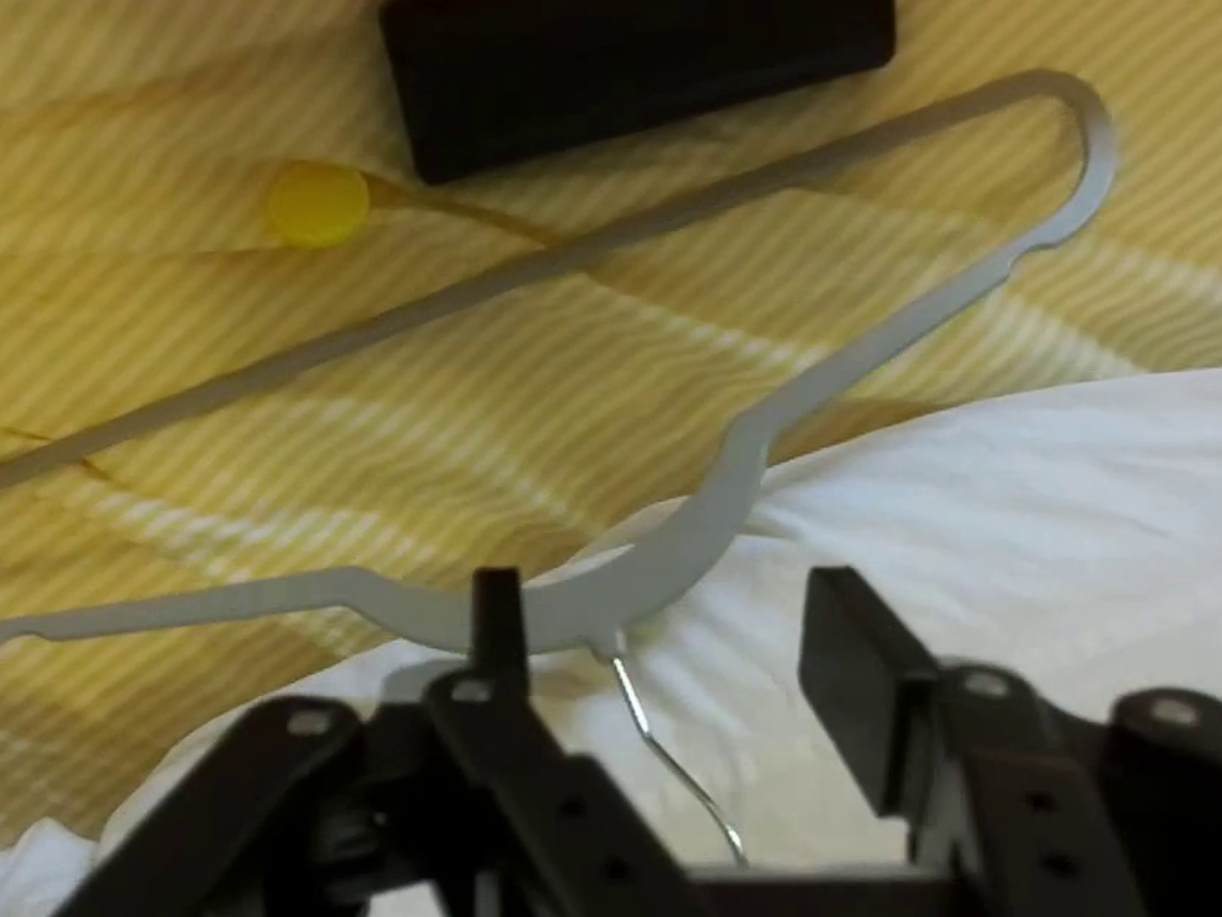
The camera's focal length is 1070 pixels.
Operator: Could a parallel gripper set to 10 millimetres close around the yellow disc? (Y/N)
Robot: N
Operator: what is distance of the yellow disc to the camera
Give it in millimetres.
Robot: About 334 millimetres from the camera.
